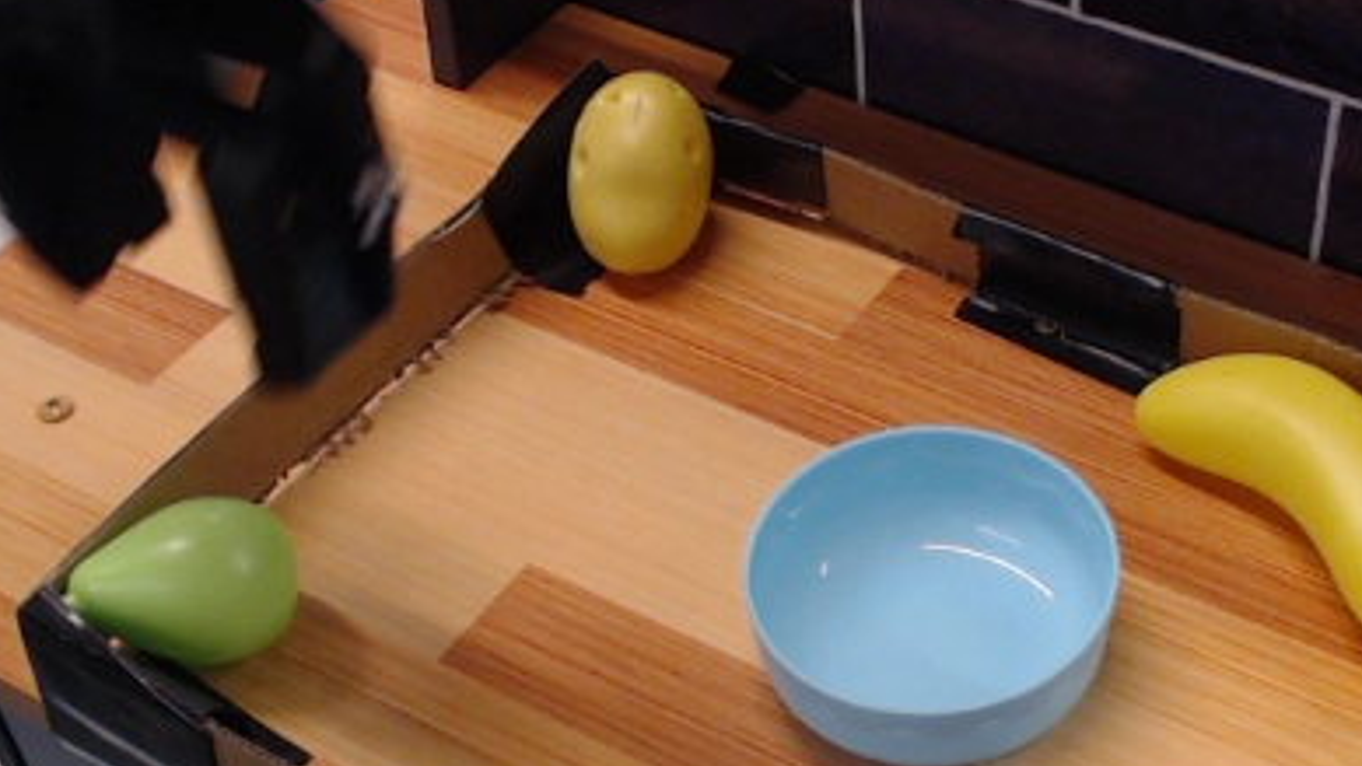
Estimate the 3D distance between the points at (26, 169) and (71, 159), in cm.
1.0
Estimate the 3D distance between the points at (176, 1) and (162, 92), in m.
0.020
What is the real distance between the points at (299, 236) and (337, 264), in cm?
2.5
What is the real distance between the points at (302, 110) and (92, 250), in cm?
8.3
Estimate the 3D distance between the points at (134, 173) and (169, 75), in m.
0.049
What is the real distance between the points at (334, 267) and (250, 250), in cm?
2.4
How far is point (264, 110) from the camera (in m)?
0.328
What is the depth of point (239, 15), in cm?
32.6
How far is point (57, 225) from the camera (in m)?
0.378
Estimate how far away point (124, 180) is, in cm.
38.7
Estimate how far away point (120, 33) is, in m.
0.322
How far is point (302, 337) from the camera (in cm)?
35.1
